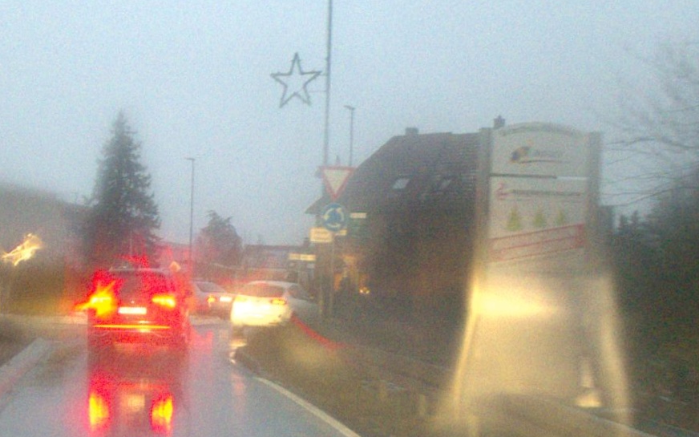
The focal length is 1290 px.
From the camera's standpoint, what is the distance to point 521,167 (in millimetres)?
13075

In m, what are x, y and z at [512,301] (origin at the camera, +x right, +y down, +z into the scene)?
(1.61, 0.79, 13.01)

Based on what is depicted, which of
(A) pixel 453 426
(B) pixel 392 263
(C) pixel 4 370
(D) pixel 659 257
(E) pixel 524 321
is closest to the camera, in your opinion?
(D) pixel 659 257

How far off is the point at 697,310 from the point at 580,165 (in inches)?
87.3

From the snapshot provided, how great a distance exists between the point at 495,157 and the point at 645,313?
242 cm

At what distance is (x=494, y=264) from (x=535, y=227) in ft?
1.73

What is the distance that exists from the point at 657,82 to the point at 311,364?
756 centimetres

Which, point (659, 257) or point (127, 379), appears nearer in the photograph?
point (659, 257)

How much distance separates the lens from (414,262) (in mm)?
27881

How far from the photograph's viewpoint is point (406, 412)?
50.4 feet

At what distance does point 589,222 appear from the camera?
13062 mm

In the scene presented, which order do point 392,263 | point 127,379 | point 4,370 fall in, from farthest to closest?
point 392,263 → point 127,379 → point 4,370

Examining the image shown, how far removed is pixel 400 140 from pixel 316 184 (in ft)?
6.57

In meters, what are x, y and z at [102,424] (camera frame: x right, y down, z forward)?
(-4.60, 3.66, 23.71)

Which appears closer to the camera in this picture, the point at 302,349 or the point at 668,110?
the point at 668,110

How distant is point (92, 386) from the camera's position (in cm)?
2386

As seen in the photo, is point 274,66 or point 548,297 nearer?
point 548,297

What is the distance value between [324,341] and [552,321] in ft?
48.7

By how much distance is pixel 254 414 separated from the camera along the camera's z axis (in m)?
27.6

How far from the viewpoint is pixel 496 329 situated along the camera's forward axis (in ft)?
42.5

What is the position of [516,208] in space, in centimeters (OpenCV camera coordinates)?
(164, -9, 1302)

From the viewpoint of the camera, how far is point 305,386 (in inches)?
740

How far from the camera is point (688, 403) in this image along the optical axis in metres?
11.1
